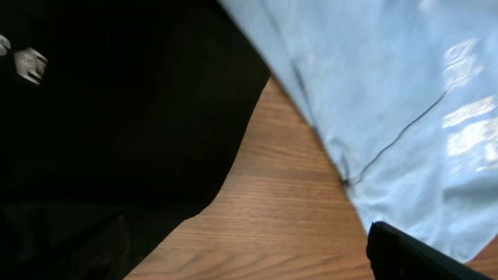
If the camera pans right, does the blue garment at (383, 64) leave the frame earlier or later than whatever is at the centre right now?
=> later
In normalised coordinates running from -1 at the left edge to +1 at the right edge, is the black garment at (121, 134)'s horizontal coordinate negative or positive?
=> negative
